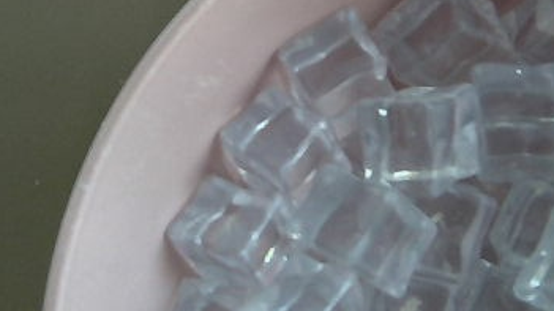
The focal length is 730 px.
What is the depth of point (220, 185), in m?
0.17
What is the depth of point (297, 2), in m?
0.16
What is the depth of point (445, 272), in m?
0.17
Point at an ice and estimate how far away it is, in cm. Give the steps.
Pixel: (527, 100)
Edges: (522, 66), (530, 176)
Size in pixels = sqrt((530 - 522)**2 + (176 - 66)**2) = 110 px
Physical size ~ 2.6 cm
Depth = focal length * physical size / size in pixels = 730 * 2.6 / 110 = 17.3 cm
